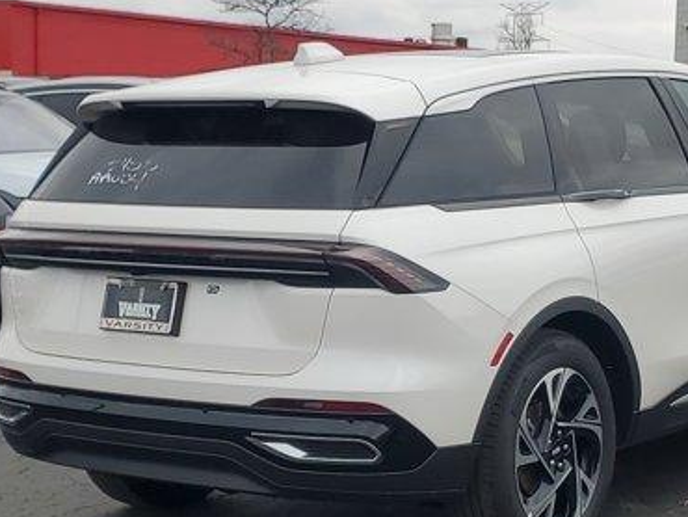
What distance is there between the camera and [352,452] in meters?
4.67

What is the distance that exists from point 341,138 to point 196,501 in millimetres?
1917

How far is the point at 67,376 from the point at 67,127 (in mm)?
6704

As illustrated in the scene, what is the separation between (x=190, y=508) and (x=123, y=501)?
0.26 metres

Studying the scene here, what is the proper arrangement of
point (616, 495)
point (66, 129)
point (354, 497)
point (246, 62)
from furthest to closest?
point (246, 62) → point (66, 129) → point (616, 495) → point (354, 497)

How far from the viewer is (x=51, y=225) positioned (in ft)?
17.2

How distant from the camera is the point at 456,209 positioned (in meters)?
4.96

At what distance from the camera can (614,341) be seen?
5.41 m

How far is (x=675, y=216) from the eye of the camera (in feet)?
19.0

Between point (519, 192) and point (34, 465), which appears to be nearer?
point (519, 192)

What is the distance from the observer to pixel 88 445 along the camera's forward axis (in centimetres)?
511

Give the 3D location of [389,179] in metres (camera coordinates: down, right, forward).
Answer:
(-0.24, 0.14, 4.86)

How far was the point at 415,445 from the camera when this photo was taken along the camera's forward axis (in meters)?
4.69

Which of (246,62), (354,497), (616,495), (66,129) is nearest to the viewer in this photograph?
(354,497)

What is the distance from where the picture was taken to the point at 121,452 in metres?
5.02

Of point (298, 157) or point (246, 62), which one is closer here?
point (298, 157)

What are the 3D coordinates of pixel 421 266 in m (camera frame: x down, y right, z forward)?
(0.02, 0.23, 4.72)

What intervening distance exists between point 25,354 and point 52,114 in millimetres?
6799

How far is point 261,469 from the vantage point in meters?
4.73

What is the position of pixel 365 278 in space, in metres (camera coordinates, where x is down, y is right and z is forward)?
(0.06, 0.06, 4.65)

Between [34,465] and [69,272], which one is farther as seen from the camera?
[34,465]

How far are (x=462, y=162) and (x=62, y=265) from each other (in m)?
1.33

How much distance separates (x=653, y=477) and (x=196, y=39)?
33.5 metres
